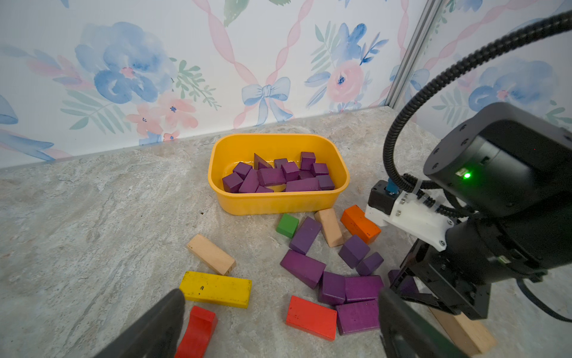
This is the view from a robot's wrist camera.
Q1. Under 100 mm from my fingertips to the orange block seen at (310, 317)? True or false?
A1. false

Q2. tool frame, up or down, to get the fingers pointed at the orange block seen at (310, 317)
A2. The gripper should go down.

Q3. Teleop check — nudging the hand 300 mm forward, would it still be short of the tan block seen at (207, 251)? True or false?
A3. false

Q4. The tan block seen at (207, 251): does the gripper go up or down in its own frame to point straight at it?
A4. Move down.

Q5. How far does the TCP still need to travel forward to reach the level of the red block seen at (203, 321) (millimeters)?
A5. The red block seen at (203, 321): 74 mm.

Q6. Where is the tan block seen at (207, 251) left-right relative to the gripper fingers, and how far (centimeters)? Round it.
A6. From here, 11 cm left.

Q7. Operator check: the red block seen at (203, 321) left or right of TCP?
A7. Left.

